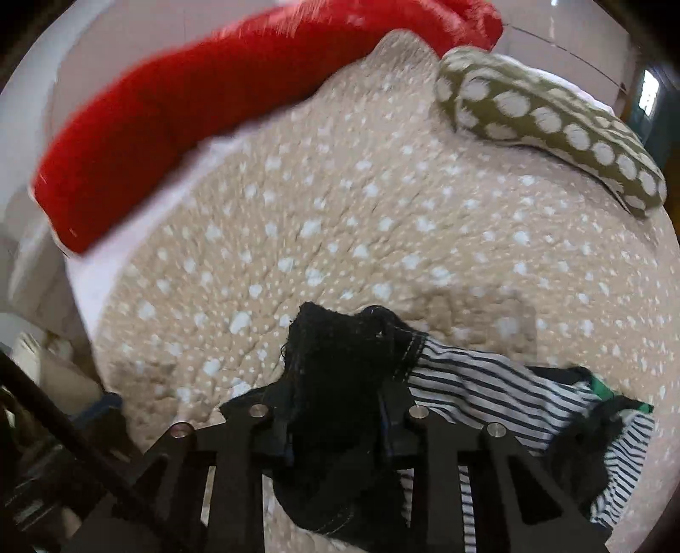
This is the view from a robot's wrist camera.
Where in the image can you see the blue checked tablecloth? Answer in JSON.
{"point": null}

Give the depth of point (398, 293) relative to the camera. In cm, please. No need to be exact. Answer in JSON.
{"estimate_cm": 18}

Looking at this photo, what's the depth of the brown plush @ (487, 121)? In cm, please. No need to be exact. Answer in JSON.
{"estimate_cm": null}

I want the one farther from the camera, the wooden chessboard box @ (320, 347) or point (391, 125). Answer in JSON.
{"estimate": null}

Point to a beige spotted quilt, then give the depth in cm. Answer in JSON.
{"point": [382, 212], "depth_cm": 22}

